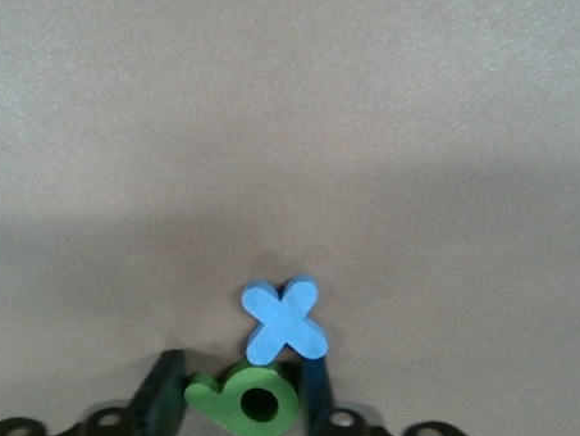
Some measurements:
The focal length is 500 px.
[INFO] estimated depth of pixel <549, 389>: 15.7 cm
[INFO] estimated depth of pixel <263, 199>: 14.6 cm
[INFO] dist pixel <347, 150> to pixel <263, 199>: 2.8 cm
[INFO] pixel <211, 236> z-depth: 14.7 cm
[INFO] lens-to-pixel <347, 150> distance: 14.5 cm
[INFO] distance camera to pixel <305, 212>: 14.7 cm
